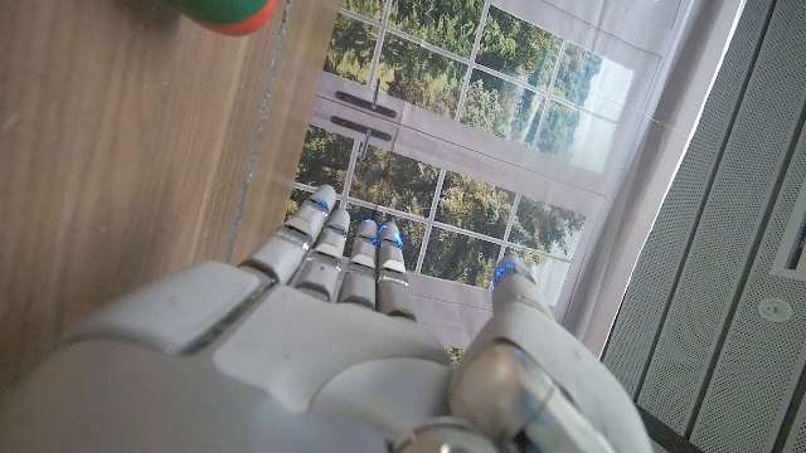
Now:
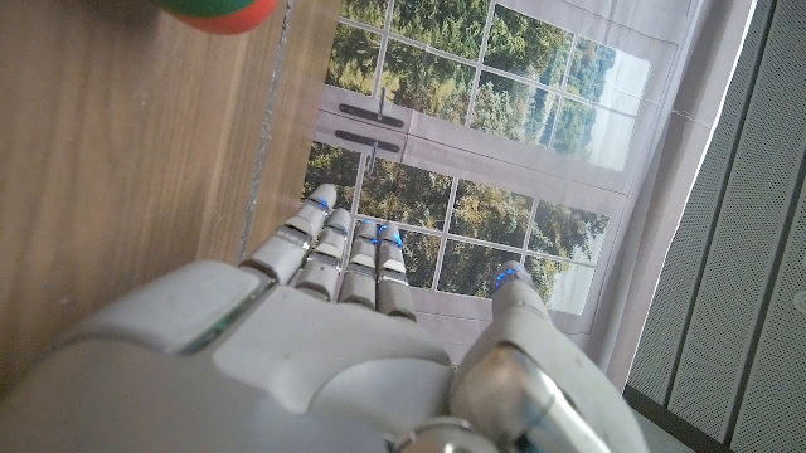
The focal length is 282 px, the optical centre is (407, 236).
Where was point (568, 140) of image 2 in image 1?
[552, 140]
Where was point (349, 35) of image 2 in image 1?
[348, 26]
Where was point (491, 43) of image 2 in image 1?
[484, 42]
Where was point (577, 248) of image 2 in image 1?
[554, 243]
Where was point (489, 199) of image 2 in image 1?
[474, 191]
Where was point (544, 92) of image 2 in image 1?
[532, 93]
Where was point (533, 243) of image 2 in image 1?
[513, 235]
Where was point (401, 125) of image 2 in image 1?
[393, 115]
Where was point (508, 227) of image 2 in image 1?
[490, 218]
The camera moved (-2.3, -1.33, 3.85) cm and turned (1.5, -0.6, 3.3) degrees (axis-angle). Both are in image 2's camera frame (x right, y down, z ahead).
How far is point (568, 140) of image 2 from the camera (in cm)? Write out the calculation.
Match in image 1: (552, 140)
Lens distortion: small
Without the rotation = (552, 140) rotated by (-1.5, 0.6, -3.3) degrees = (549, 139)
Disparity in x = 549 - 568 = -19 px
Pixels from centre = 549 - 407 = 142 px
Depth = (focal length * move right - pixels from centre * move ahead) / disparity = (282 * (-2.3) - 142 * 3.85) / (-19) = (-648.6 - 546.7) / (-19) = -1195.3 / (-19) = 62.9 cm
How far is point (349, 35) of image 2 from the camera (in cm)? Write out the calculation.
Match in image 1: (348, 26)
Lens distortion: small, but non-square pixels can throw off triangulation
Estimated depth ≈ 52.6 cm
